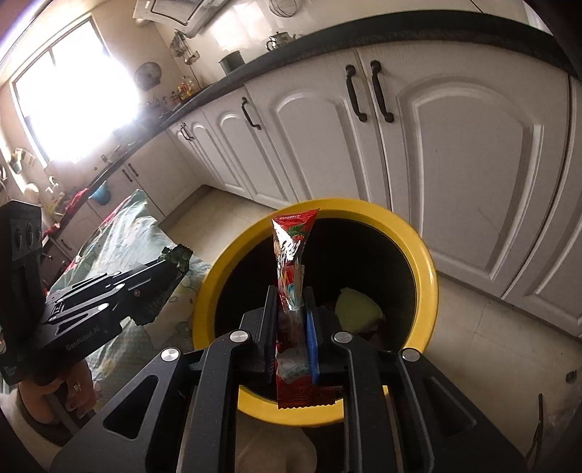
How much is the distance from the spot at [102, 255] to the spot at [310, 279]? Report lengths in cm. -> 51.2
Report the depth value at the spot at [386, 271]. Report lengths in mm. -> 274
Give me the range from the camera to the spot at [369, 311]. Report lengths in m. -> 0.333
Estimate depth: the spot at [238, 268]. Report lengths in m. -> 0.310
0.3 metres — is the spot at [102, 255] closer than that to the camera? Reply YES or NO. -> NO
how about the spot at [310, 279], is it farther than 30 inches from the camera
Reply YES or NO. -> NO
